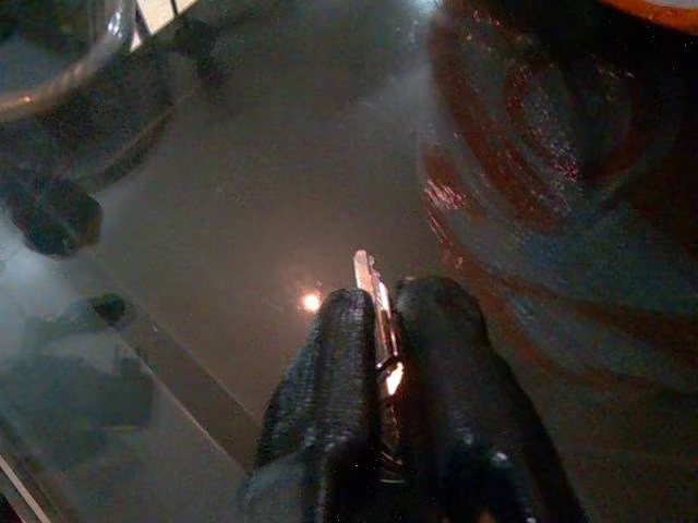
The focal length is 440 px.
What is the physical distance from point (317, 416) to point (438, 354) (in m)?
0.022

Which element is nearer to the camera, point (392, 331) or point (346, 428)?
point (346, 428)

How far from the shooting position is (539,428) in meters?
0.062

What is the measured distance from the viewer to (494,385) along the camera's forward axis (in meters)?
0.064

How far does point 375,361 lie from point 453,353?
0.49 inches

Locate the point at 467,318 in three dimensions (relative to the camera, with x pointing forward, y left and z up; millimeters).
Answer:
(78, -21, -11)

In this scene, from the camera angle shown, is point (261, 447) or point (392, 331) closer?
point (261, 447)

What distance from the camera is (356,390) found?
64mm

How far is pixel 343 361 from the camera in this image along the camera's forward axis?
6.8 cm

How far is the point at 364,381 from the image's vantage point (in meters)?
0.065

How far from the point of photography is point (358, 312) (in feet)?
0.263

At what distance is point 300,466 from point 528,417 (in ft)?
0.107

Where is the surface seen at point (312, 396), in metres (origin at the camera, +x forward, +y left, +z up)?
(0.064, 0.005, -0.021)

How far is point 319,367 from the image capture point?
0.068 metres

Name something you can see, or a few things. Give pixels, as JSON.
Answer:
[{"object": "small metal key", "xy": [366, 272]}]

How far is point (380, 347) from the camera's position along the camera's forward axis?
84 mm

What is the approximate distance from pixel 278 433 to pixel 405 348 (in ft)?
0.089
